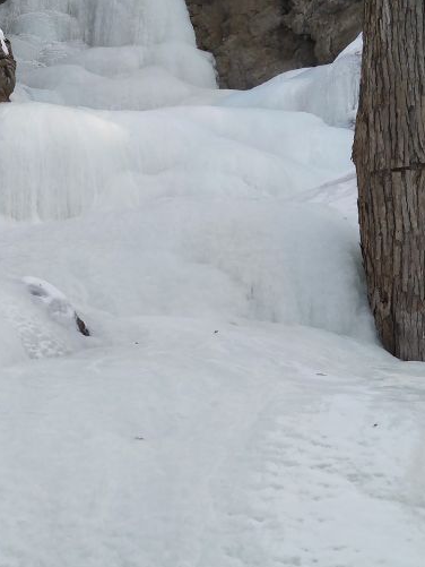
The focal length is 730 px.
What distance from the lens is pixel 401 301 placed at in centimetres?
410

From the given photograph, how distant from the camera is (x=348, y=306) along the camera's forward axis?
172 inches

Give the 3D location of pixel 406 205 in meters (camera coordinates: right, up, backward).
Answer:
(1.04, 0.42, -4.05)

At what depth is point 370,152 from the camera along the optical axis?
411cm

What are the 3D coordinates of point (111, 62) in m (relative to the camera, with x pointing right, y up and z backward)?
(-1.66, 3.59, -11.91)

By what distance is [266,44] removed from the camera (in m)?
12.4

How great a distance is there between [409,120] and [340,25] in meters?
8.41

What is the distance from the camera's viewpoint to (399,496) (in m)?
2.26

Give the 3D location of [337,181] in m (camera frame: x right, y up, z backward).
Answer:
(1.00, 0.82, -5.98)

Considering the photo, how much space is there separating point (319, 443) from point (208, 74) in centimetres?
1070

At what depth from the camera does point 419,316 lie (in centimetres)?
408

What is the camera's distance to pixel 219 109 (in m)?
9.64

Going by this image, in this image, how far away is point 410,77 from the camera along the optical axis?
400 cm

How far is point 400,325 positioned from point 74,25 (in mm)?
10476

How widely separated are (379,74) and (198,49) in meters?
9.07

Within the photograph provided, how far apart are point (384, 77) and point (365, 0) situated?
18.6 inches

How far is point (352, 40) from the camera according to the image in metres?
11.7
